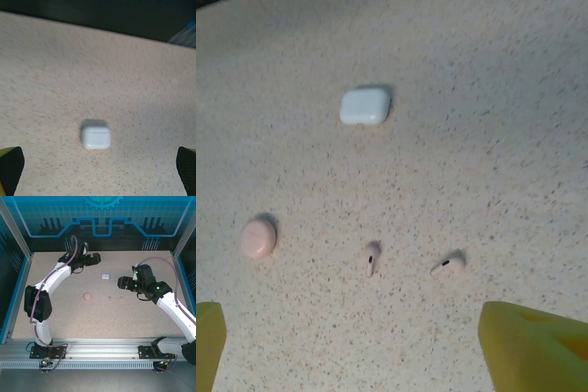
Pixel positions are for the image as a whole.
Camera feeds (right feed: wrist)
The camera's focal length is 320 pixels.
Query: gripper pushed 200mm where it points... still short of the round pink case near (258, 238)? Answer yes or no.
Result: Yes
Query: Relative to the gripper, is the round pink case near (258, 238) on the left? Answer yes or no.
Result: Yes
